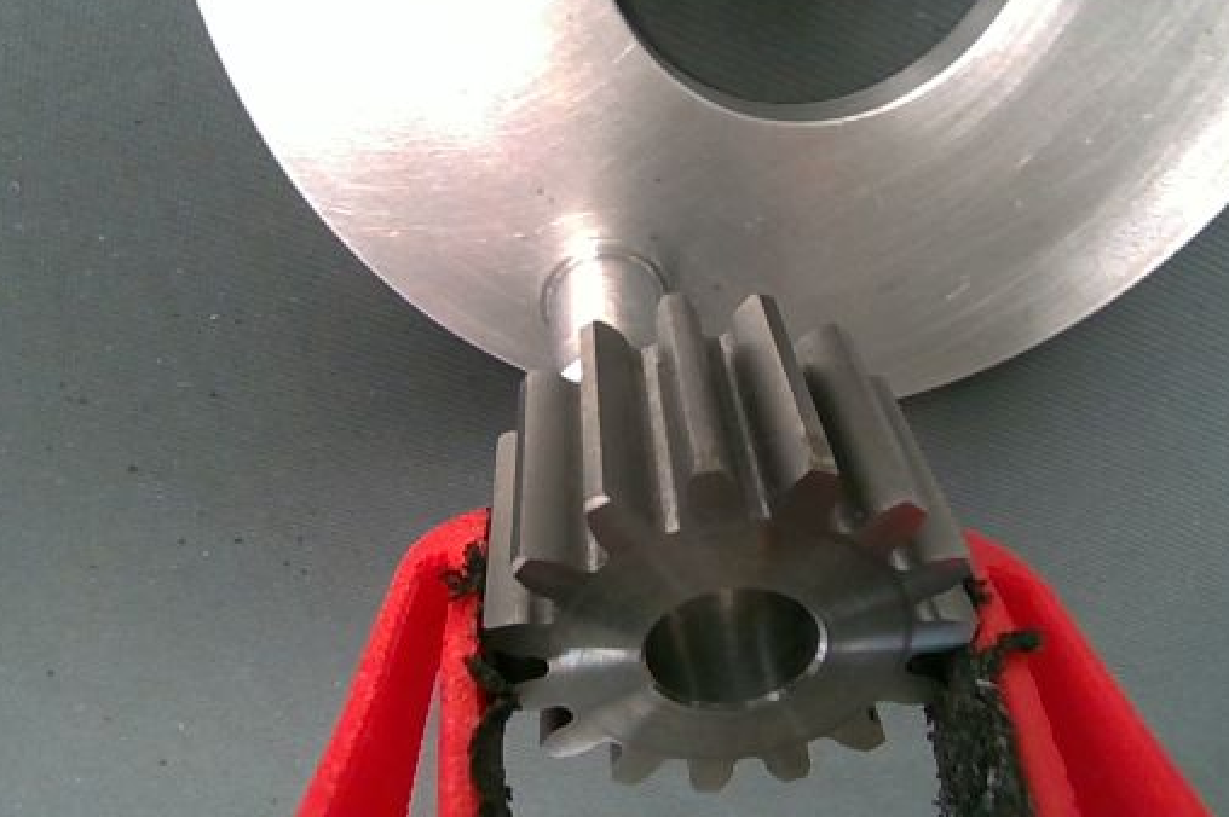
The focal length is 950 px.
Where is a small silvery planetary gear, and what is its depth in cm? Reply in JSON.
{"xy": [729, 554], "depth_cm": 7.4}
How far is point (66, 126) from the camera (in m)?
0.112
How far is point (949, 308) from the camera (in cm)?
12.9
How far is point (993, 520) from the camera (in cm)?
15.8
